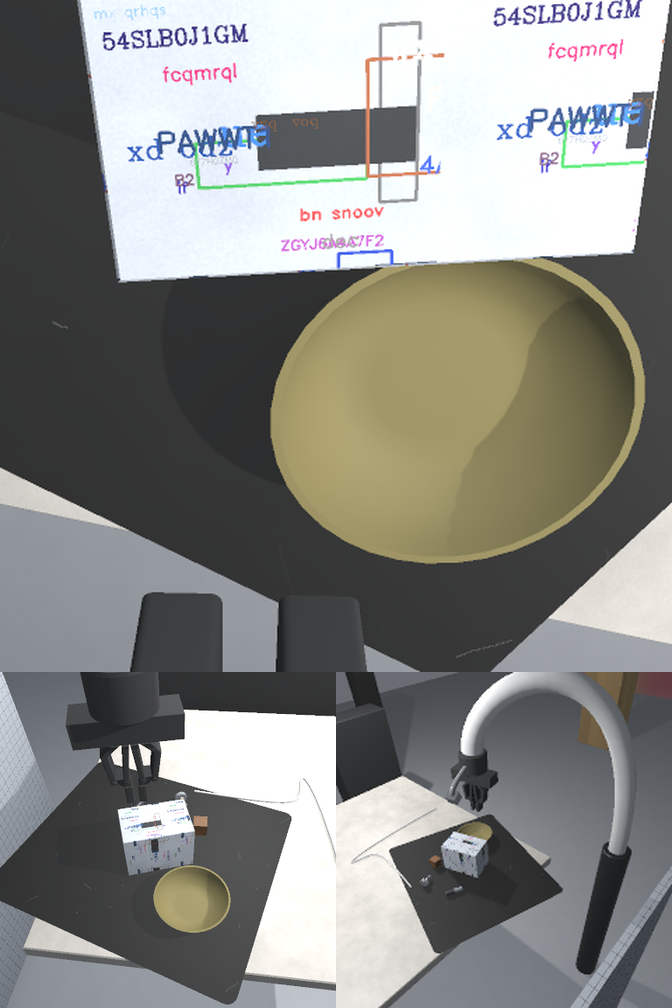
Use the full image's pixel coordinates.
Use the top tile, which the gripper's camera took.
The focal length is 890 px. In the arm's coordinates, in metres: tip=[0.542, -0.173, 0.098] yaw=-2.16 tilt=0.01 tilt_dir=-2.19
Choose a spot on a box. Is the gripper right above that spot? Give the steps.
Box: pixel (368, 131)
Where the gripper would land: (250, 190)
Error right in the picture: about 0.024 m
Error up in the picture: about 0.042 m
Picture right, in the arm's axes = (cos(yaw), sin(yaw)) = (cos(-2.16), sin(-2.16)) = (-0.556, -0.831)
Picture up, in the arm's axes = (-sin(yaw), cos(yaw)) = (0.831, -0.556)
Move = error right * picture right + error up * picture up = 0.024 * (-0.556, -0.831) + 0.042 * (0.831, -0.556) = (0.022, -0.043) m
Target = tip + move = (0.542, -0.173) + (0.022, -0.043) = (0.564, -0.216) m
Length of the move = sqrt(0.022^2 + (-0.043)^2) = 0.048 m
Lined up (within 0.02 m)? 0.048 >= 0.02, so no
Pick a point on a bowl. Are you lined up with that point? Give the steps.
Bowl: pixel (456, 407)
Where the gripper would land: (250, 190)
Error right in the picture: about 0.074 m
Error up in the picture: about -0.078 m
Picture right, in the arm's axes = (cos(yaw), sin(yaw)) = (cos(-2.16), sin(-2.16)) = (-0.556, -0.831)
Picture up, in the arm's axes = (-sin(yaw), cos(yaw)) = (0.831, -0.556)
Move = error right * picture right + error up * picture up = 0.074 * (-0.556, -0.831) + (-0.078) * (0.831, -0.556) = (-0.106, -0.018) m
Target = tip + move = (0.542, -0.173) + (-0.106, -0.018) = (0.436, -0.191) m
Length of the move = sqrt((-0.106)^2 + (-0.018)^2) = 0.108 m
Lined up (within 0.02 m)? 0.108 >= 0.02, so no
